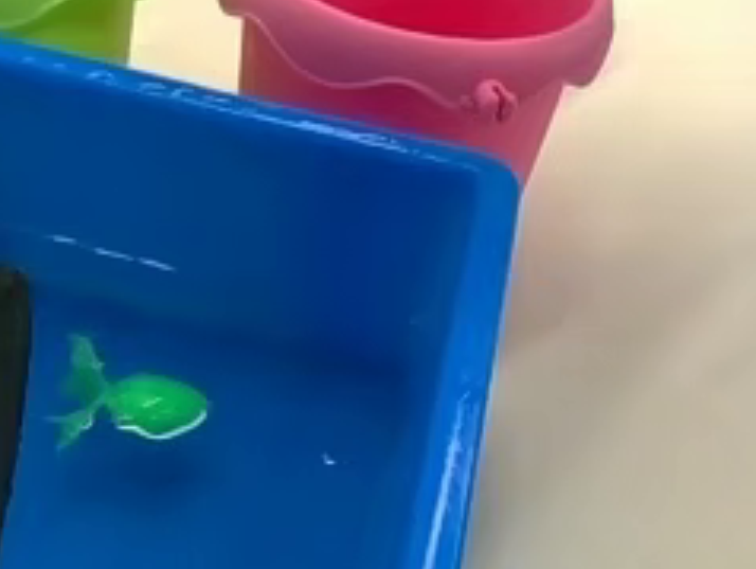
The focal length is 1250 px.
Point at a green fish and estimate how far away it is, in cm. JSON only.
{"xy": [157, 408], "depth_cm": 30.3}
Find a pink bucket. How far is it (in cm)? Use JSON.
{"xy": [370, 42], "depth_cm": 31.0}
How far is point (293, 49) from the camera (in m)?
0.315
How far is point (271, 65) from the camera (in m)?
0.324
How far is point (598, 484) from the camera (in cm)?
33.2
